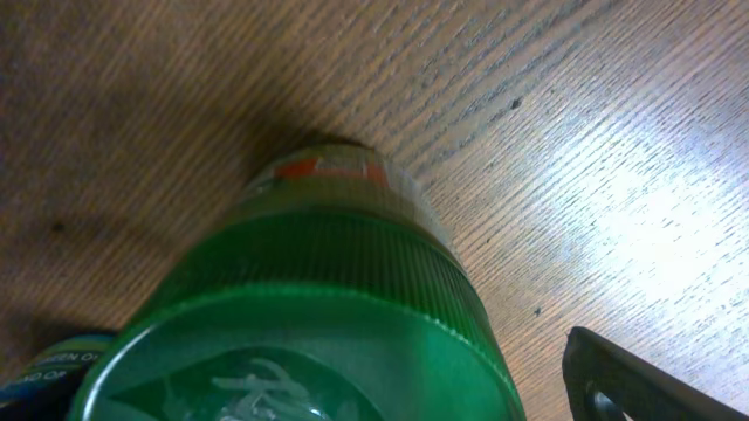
Input: Teleop check: in the wrist view, should I jog up or down to line up with the container at pixel (313, 321), and how far?
Output: Up: 1.5 in
Input: How far away does the container at pixel (313, 321) sit from the point where this was shot?
Output: 2.0 in
Input: sideways offset the container at pixel (313, 321) vs gripper
Output: Left: 0.3 in
